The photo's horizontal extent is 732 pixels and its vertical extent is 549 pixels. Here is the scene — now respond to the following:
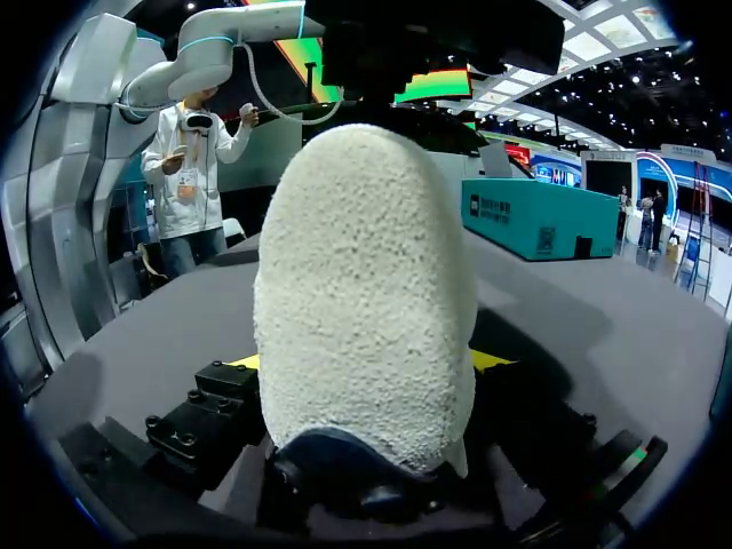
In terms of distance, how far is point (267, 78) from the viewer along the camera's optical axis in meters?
3.876

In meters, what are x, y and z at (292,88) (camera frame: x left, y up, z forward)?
(1.667, 3.844, 4.101)

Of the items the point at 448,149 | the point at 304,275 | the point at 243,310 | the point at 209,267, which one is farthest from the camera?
the point at 448,149

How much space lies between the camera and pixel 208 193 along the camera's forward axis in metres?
0.923

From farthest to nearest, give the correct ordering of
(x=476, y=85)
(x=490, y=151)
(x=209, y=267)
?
(x=476, y=85), (x=490, y=151), (x=209, y=267)

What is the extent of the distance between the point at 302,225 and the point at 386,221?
0.066ft

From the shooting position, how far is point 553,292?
9.54 inches

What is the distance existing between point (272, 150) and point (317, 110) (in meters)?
0.659

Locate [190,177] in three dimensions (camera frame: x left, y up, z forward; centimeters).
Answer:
(78.2, 38.0, 80.5)

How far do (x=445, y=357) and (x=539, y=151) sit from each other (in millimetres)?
8126

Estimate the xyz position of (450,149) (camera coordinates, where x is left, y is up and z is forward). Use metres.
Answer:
(-0.903, 1.271, 2.363)

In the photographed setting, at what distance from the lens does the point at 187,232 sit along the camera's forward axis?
2.754ft

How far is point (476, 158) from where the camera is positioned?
2.291 m

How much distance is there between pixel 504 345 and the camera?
165 mm

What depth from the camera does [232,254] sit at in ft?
1.522

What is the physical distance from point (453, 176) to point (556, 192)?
7.543 ft

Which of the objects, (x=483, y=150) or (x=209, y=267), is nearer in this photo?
(x=209, y=267)

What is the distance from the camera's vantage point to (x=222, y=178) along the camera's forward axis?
2417mm

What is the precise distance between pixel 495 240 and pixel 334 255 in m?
0.509

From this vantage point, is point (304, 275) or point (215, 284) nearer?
point (304, 275)

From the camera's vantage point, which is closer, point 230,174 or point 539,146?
point 230,174

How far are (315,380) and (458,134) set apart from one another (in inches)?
112.87

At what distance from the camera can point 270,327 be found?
0.186 ft
